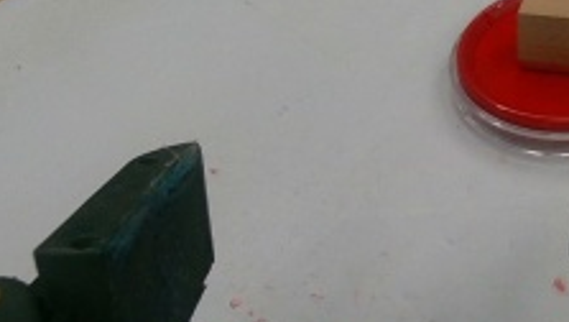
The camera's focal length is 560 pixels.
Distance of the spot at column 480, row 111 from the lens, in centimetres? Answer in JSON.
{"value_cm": 18.9}

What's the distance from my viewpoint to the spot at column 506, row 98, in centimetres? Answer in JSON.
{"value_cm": 18.5}

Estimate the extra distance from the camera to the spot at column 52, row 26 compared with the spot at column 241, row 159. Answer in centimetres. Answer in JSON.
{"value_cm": 11.8}

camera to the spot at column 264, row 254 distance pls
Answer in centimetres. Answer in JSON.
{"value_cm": 19.3}

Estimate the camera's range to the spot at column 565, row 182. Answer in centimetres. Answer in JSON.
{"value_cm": 17.2}

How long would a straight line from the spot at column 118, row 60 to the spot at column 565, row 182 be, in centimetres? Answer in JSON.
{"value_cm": 22.4}

